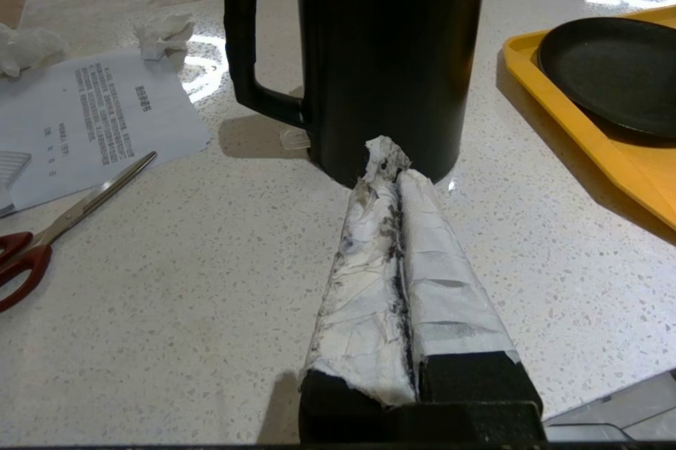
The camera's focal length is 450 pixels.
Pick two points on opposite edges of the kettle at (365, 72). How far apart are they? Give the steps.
Physical size ≈ 17.3 cm
Edge pixels: (230, 72), (471, 72)
Apparent size = 471 - 230 = 241 px
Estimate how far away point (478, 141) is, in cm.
41.6
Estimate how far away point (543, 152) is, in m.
0.407
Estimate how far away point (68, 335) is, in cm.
30.1
